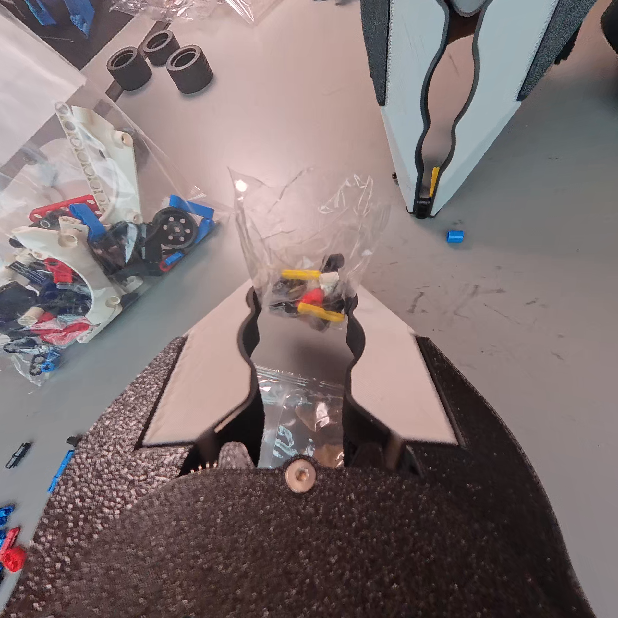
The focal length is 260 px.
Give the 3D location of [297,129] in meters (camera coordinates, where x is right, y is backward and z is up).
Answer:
(-0.010, -0.235, 0.162)

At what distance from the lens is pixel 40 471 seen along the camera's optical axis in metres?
0.17

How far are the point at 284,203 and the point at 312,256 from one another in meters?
0.09

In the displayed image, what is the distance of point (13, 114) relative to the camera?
14.6cm

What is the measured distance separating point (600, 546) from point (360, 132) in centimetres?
28.1

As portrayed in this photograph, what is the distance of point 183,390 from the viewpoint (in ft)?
0.24

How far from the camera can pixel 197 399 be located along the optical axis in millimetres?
71

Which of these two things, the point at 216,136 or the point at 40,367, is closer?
the point at 40,367

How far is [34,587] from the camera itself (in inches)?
1.59

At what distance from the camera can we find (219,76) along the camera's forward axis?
29.1 cm

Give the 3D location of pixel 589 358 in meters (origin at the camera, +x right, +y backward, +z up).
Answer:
(0.142, -0.133, -0.025)

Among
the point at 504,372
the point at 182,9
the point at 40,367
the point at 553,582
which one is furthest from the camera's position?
the point at 182,9

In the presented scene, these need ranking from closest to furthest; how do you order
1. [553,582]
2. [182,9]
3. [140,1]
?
[553,582] → [182,9] → [140,1]

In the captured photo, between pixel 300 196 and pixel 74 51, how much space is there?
17.26 inches

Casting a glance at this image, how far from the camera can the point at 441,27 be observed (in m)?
0.12

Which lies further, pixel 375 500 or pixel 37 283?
pixel 37 283

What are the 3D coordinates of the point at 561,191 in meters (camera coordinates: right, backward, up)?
(0.159, -0.165, 0.074)

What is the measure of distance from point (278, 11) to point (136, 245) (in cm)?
34.7

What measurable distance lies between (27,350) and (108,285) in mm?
75

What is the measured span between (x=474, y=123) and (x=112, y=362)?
271 millimetres

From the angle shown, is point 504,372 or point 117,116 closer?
point 504,372

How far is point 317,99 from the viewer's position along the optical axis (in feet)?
0.80

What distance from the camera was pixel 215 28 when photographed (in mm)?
328
